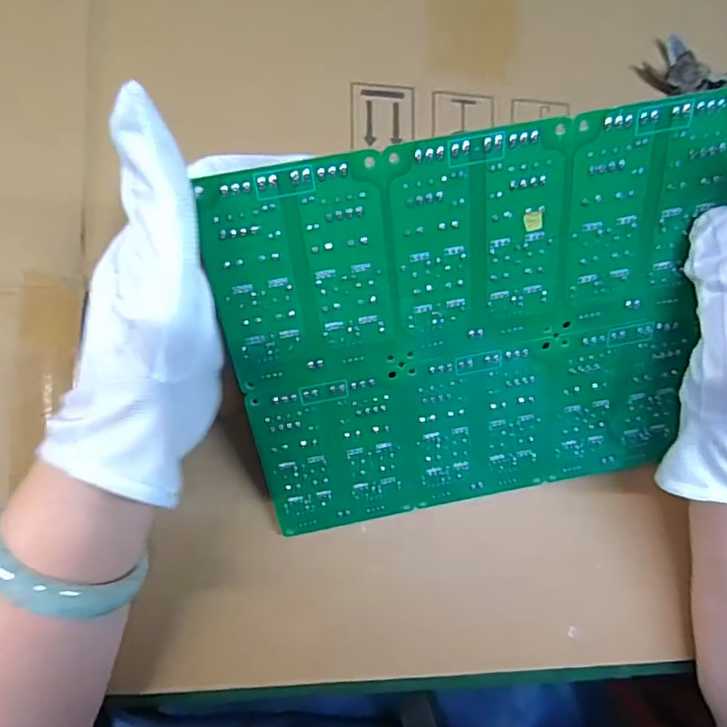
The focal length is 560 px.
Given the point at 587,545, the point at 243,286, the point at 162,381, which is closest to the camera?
the point at 162,381

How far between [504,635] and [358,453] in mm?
150

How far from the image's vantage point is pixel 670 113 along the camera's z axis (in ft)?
0.70

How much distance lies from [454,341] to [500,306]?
2.4 cm

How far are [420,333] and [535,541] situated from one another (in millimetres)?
162

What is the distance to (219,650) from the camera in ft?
0.94

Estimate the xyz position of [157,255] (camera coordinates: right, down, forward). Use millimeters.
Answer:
(-69, -36, 190)

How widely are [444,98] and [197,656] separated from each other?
0.33 meters

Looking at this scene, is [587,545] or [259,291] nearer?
[259,291]

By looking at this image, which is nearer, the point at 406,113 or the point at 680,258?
the point at 680,258

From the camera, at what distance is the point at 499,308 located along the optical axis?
24.2 cm

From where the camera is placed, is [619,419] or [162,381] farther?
[619,419]

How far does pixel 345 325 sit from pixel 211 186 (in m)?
0.07

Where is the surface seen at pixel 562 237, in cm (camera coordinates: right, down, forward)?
(7.9, -5.0, 23.1)

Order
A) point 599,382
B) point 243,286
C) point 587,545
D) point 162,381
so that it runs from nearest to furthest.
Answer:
point 162,381, point 243,286, point 599,382, point 587,545

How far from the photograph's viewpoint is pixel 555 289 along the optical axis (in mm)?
241

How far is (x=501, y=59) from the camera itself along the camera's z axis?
1.110ft

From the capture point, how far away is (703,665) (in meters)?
0.32

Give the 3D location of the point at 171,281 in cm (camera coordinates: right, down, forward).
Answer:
(-6.5, -2.7, 19.1)

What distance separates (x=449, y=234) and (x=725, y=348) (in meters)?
0.12

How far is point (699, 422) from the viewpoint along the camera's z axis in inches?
9.90

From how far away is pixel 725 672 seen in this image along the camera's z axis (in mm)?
304

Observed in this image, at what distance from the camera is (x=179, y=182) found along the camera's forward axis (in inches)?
7.45
